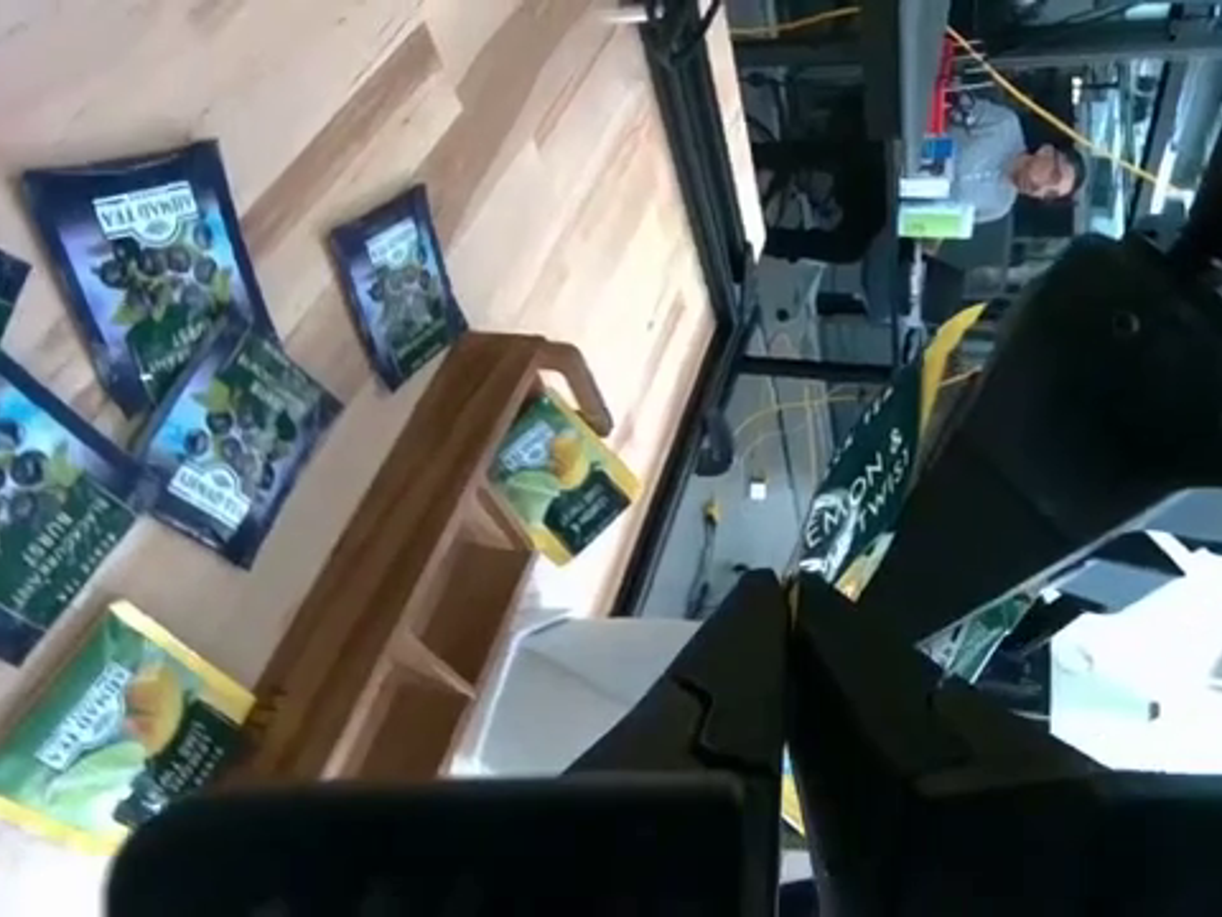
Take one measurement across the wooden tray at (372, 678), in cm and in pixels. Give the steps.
Actual span ≈ 8.9 cm
Edges: (342, 537), (509, 619)
Span in pixels = √((509 − 342)² + (619 − 537)²) = 186 px
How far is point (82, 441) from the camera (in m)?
0.244
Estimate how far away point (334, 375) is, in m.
0.345
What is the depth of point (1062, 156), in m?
3.294
